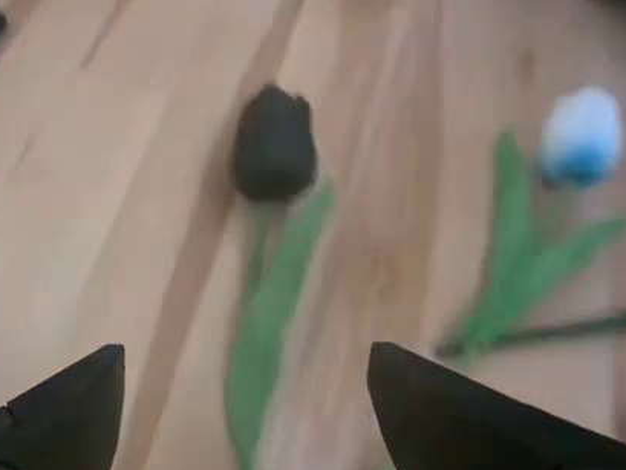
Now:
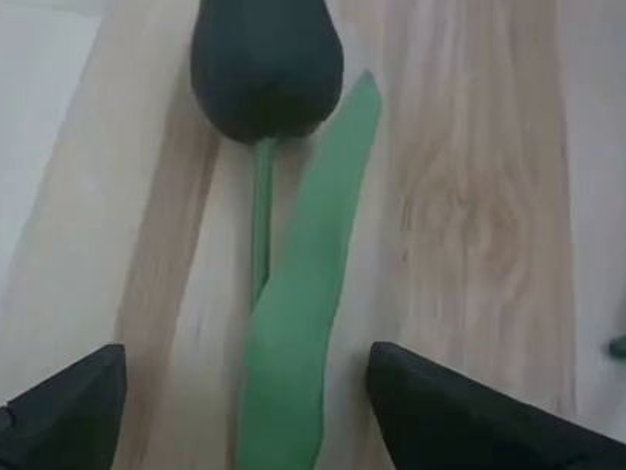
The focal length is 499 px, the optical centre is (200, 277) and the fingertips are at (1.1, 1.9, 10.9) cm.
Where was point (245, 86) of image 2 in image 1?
[259, 171]
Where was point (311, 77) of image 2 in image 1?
[299, 176]
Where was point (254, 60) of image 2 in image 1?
[268, 159]
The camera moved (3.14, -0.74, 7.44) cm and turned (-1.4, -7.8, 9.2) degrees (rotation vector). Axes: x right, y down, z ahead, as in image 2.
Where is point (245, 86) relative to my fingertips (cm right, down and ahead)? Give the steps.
Same point in image 1: (259, 171)
Lens distortion: small
Without the rotation = (259, 171) rotated by (1.4, 7.8, -9.2) degrees = (310, 142)
Parallax in x = 310 - 245 = 65 px
Pixels from centre = 310 - 200 = 110 px
Depth = (focal length * move right - pixels from centre * move ahead) / parallax = (499 * 3.14 - 110 * 7.44) / 65 = (1566.86 - 818.4) / 65 = 748.46 / 65 = 11.5 cm
Right of the camera = (x - centre x) * depth / focal length = (245 - 200) * 11.5 / 499 = 1.0 cm
Down from the camera = (y - centre y) * depth / focal length = (86 - 277) * 11.5 / 499 = -4.4 cm
From the fingertips = (right, down, depth) - fingertips = (1.0, -4.4, 11.5) - (1.1, 1.9, 10.9) = (-0.1, -6.3, 0.6) cm
Between the fingers? no
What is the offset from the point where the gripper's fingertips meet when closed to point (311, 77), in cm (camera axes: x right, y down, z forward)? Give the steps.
Same point in image 1: (299, 176)
Lens distortion: small
Without the rotation = (299, 176) rotated by (1.4, 7.8, -9.2) degrees = (353, 139)
Parallax in y = 139 - 77 = 62 px
Pixels from centre = 139 - 277 = -138 px
Depth = (focal length * move down - pixels from centre * move ahead) / parallax = (499 * (-0.74) - (-138) * 7.44) / 62 = (-369.26 - (-1026.72)) / 62 = 657.46 / 62 = 10.6 cm
Right of the camera = (x - centre x) * depth / focal length = (311 - 200) * 10.6 / 499 = 2.4 cm
Down from the camera = (y - centre y) * depth / focal length = (77 - 277) * 10.6 / 499 = -4.2 cm
From the fingertips = (right, down, depth) - fingertips = (2.4, -4.2, 10.6) - (1.1, 1.9, 10.9) = (1.3, -6.1, -0.3) cm
Between the fingers? no
